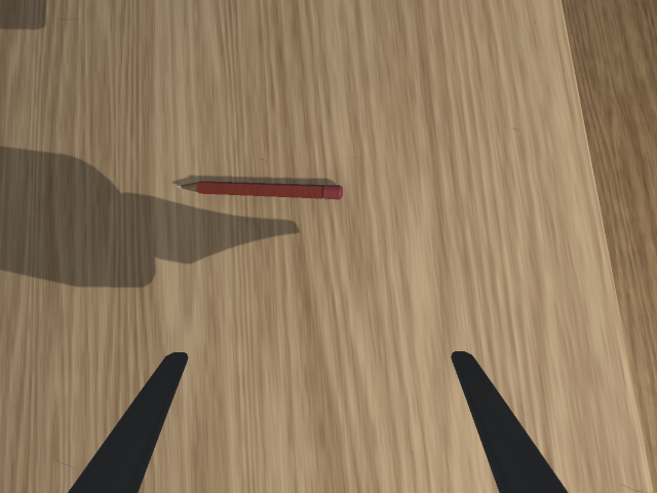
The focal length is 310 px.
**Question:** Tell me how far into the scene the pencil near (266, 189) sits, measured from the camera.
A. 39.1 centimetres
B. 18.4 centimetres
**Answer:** B

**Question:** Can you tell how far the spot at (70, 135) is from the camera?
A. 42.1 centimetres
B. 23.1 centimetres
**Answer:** B

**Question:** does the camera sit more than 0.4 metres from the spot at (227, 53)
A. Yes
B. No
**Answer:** B

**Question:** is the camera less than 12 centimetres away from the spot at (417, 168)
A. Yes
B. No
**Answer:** B

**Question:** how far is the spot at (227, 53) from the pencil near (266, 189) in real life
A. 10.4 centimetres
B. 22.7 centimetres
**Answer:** A

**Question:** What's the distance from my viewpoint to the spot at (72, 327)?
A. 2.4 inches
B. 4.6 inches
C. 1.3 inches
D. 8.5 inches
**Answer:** D

